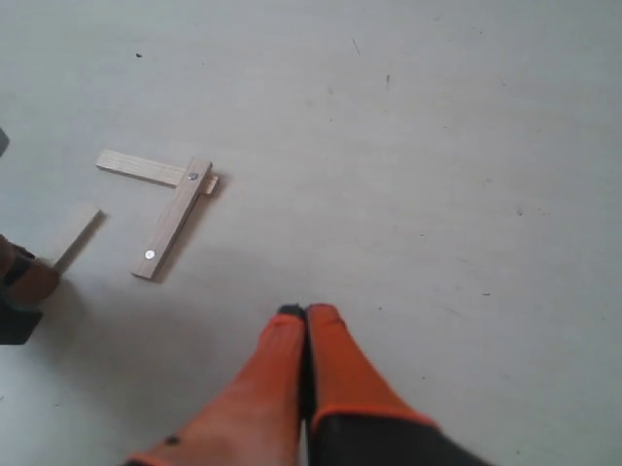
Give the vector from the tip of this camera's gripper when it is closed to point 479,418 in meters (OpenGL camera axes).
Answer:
(0.105, -0.095, -0.177)

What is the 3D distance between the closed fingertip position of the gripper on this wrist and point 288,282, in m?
0.234

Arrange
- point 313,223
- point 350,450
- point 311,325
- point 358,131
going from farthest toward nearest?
point 358,131 > point 313,223 > point 311,325 > point 350,450

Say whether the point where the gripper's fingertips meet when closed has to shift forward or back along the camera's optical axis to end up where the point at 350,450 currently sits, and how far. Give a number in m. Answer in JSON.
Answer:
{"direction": "back", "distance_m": 0.058}

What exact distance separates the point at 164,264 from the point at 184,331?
0.189ft

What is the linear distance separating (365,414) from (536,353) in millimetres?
289

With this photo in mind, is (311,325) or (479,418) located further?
(479,418)

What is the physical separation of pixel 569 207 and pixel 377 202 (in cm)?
14.8

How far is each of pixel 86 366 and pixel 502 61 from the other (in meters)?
0.449

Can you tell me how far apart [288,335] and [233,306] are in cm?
25.5

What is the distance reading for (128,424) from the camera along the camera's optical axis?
0.996ft

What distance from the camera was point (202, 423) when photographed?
6.8cm

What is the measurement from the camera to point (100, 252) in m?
0.374

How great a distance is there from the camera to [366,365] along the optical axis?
8.8 cm

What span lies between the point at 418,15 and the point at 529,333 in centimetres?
35.8

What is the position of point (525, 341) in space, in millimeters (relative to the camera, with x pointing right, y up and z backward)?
(143, -86, -322)

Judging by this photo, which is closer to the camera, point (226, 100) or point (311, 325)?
point (311, 325)

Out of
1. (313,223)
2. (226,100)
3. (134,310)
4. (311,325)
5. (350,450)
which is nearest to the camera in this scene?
(350,450)

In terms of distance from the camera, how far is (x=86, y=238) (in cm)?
38.2

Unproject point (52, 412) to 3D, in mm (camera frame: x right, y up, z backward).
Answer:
(-165, -128, -310)

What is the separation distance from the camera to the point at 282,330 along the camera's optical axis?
3.94 inches

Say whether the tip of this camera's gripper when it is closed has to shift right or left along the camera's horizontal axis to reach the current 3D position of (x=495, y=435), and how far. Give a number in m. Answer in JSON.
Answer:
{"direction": "right", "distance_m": 0.112}

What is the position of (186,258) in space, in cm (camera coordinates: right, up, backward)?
(-9.5, -3.6, -36.8)

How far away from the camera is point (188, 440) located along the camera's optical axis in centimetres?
6.3

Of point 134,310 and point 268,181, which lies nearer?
point 134,310

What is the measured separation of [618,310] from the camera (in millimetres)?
331

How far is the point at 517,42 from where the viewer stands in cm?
49.1
